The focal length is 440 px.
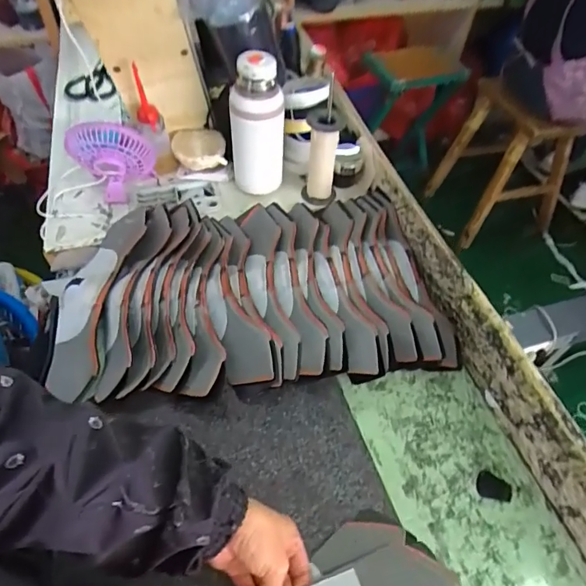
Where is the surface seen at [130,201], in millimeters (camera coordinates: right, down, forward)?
(-277, -156, 741)

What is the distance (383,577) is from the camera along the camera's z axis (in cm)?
40.0

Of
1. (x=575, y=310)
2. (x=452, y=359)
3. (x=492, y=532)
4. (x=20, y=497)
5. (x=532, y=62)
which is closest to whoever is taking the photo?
(x=20, y=497)

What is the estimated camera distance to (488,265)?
2183 mm

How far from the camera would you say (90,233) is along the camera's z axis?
679 millimetres

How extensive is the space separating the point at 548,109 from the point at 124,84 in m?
1.343

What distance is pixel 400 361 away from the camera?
57.4 cm

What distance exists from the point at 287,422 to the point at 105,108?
727 millimetres

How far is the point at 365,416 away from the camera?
549 millimetres

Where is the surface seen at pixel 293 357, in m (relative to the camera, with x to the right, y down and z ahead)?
(0.001, 0.080, 0.545)

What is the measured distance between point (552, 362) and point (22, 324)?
4.910ft

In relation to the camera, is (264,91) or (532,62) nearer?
(264,91)

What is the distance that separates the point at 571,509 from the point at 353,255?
0.402 metres

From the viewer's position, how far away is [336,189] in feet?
2.473

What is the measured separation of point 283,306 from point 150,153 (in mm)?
327

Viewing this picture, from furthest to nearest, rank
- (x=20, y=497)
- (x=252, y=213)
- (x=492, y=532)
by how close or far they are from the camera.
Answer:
(x=252, y=213) → (x=492, y=532) → (x=20, y=497)

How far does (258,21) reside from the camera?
0.642 meters

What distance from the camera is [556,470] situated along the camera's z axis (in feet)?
1.574

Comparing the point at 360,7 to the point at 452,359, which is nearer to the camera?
the point at 452,359

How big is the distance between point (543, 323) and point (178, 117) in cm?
111.2

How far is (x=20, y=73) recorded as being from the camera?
1.304 m

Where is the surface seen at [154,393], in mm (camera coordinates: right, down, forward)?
(-165, 119, 518)

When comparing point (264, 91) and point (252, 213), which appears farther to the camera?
point (252, 213)
